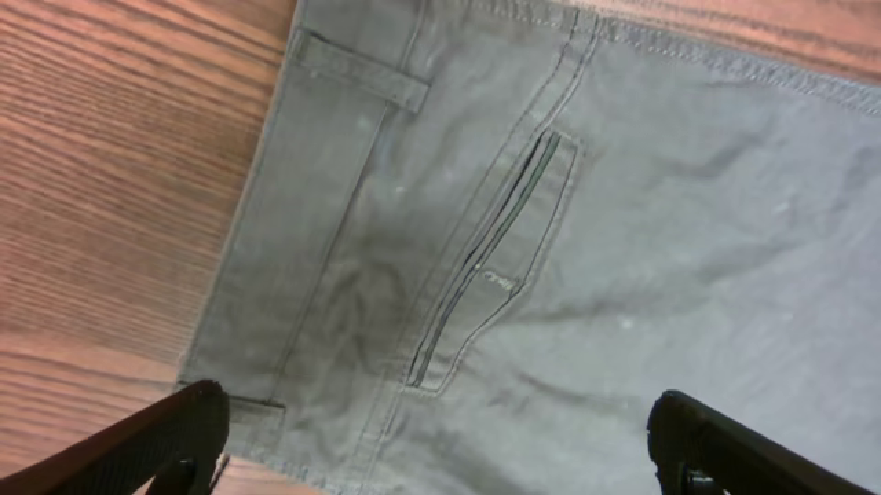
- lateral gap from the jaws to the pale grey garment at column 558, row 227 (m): right by 0.056
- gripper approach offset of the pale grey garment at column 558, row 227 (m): 0.125
